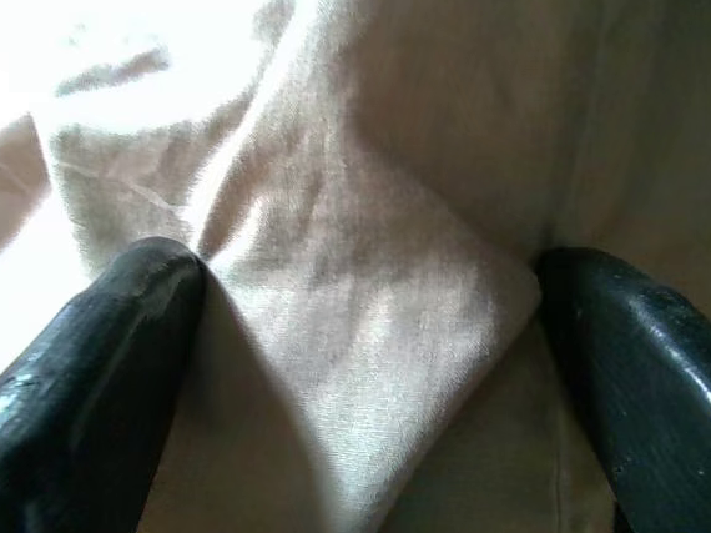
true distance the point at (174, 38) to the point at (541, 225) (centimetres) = 8
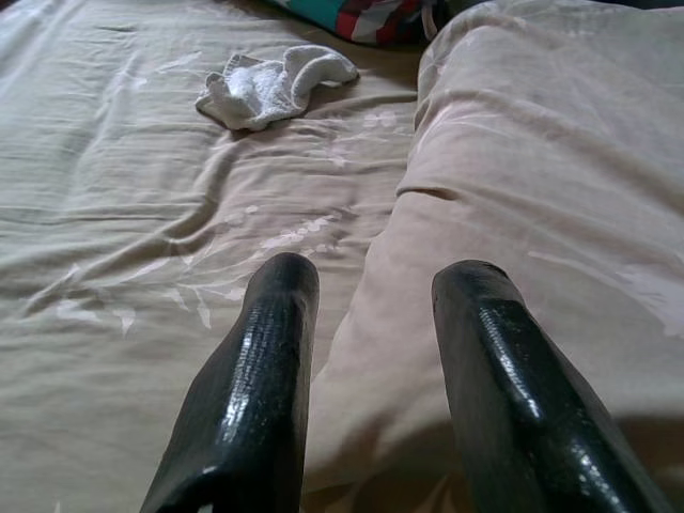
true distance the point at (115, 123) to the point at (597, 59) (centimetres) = 53
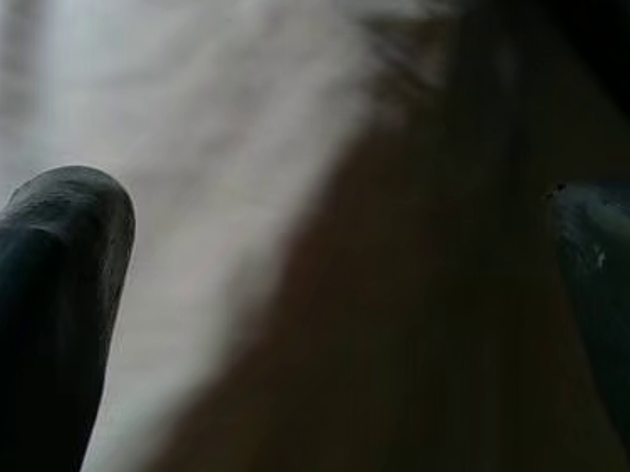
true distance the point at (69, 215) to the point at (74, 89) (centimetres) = 12
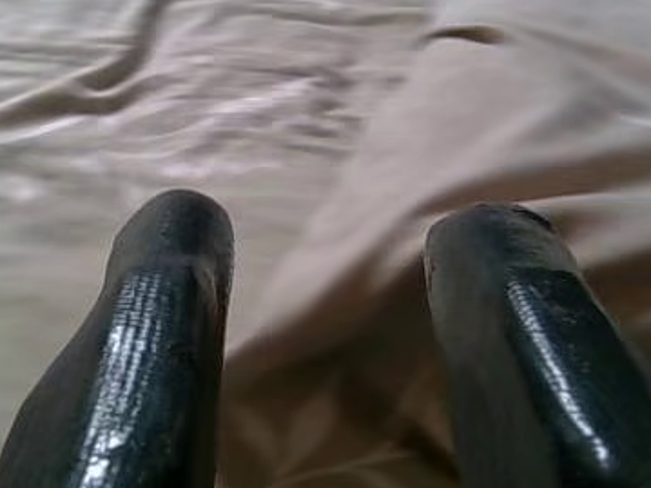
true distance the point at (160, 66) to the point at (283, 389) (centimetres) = 29
